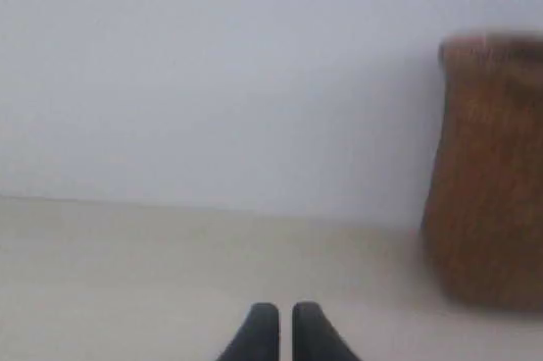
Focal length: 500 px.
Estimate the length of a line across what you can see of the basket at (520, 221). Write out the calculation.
Real size ≈ 32.2 cm
Opposite edges: (515, 309), (532, 36)
Size in the image = √((532 - 515)² + (309 - 36)²) = 274 px
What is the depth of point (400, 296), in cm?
53.7
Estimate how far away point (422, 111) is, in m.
0.641
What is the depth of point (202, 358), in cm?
42.1
